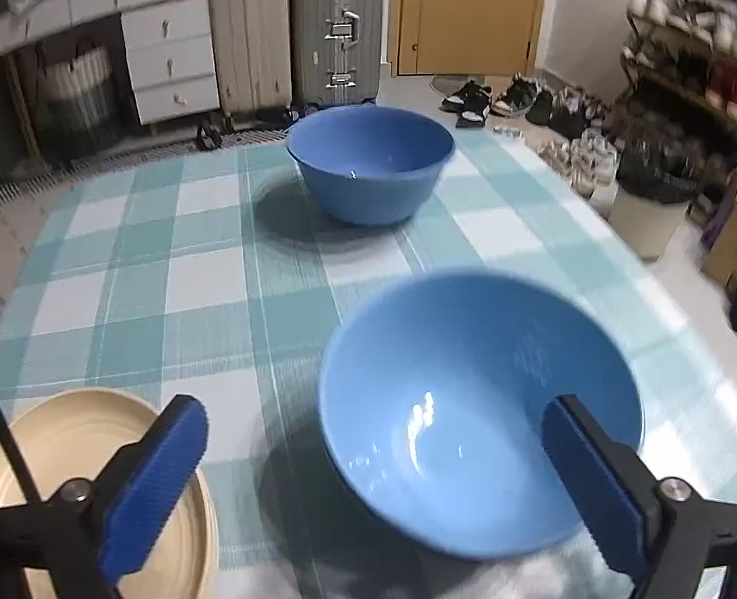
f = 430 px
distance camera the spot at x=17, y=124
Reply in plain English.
The depth at the spot at x=17, y=124 is 134cm.
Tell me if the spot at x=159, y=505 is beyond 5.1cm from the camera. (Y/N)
Y
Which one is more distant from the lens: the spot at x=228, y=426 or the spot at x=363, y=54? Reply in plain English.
For the spot at x=228, y=426 versus the spot at x=363, y=54, the deeper object is the spot at x=363, y=54.
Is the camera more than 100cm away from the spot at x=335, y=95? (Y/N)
Y
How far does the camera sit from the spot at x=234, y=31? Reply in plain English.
Along the camera's viewing axis, the spot at x=234, y=31 is 131cm out.
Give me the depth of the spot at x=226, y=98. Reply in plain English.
The estimated depth of the spot at x=226, y=98 from the camera is 151cm.
